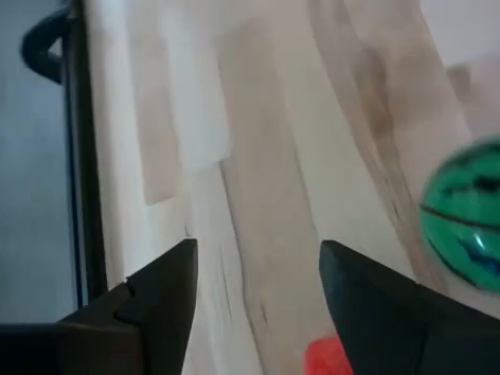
In the photo, is the red strawberry @ (x=332, y=359) right or left of the striped melon?
=> Left.
If the gripper moves 6.4 cm straight forward, do its fingertips undershoot the position level with the red strawberry @ (x=332, y=359)? Reply YES or NO.
=> NO.
Judging by the image, which way, down or up, should the red strawberry @ (x=332, y=359) go to reach the striped melon?
=> Up.
